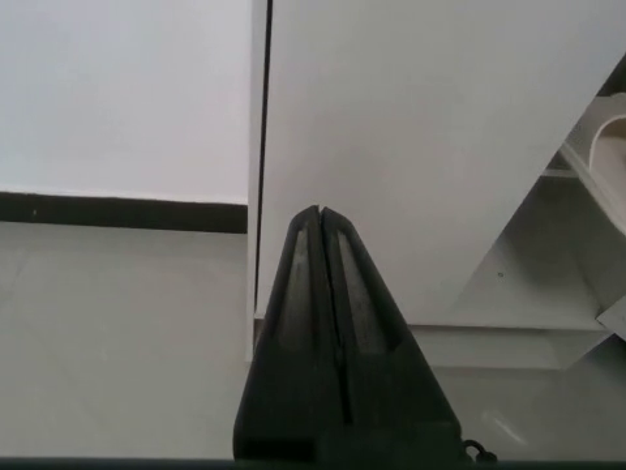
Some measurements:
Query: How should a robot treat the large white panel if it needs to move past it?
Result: Move slowly and avoid scraping it
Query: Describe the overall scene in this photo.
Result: A black gripper points toward a white piece of furniture with a large flat panel and an open lower compartment on the right. Behind it on the left is a white wall with a dark baseboard, and the floor is pale and smooth.
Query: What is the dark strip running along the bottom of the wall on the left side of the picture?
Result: A black baseboard
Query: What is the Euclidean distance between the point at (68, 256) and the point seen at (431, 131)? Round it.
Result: 23 inches.
